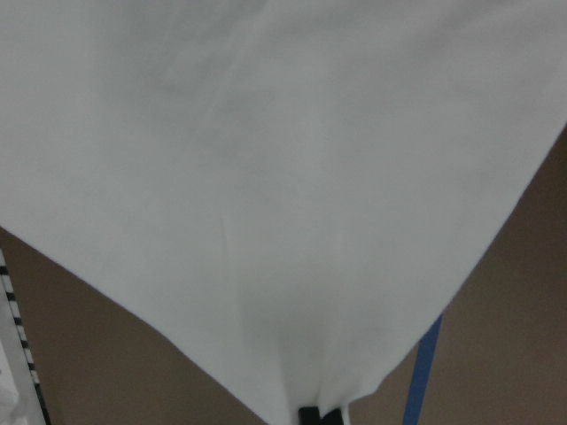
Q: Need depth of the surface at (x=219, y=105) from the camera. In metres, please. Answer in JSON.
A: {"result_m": 0.200}
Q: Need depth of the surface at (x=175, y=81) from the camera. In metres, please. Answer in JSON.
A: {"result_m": 0.199}
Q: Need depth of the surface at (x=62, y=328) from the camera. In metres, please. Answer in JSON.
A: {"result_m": 0.262}
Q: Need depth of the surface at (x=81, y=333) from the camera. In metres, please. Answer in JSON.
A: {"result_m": 0.262}
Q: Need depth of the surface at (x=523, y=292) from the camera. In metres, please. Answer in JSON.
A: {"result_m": 0.225}
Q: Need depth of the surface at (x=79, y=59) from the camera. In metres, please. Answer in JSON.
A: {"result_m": 0.199}
